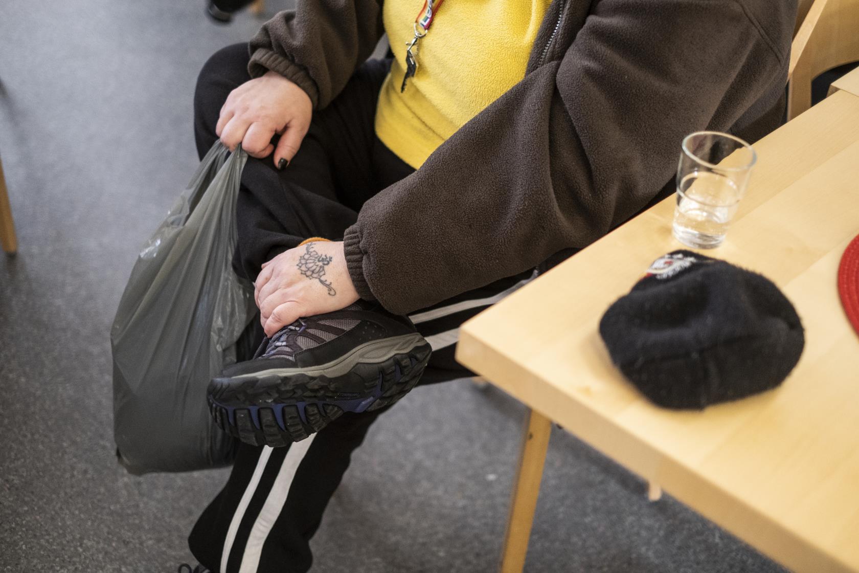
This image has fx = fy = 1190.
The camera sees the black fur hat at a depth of 113 centimetres.
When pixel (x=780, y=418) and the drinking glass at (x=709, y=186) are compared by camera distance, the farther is the drinking glass at (x=709, y=186).
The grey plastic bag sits 166 centimetres from the camera.
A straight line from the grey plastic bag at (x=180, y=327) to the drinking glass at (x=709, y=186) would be 76 centimetres long.
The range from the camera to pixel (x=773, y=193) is 135 centimetres.
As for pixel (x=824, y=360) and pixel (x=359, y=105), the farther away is pixel (x=359, y=105).
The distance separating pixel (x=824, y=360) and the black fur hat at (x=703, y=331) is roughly 15 centimetres.
